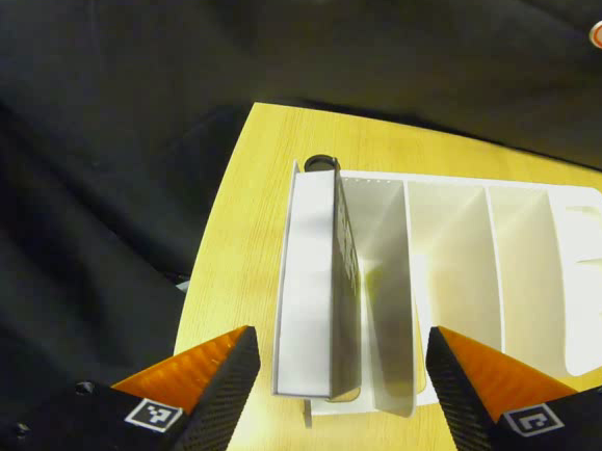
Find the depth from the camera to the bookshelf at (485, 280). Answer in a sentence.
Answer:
That's 29.0 cm.
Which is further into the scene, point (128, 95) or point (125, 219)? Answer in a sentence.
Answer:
It would be point (125, 219).
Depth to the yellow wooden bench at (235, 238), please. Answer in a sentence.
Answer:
I'd say 46.7 cm.
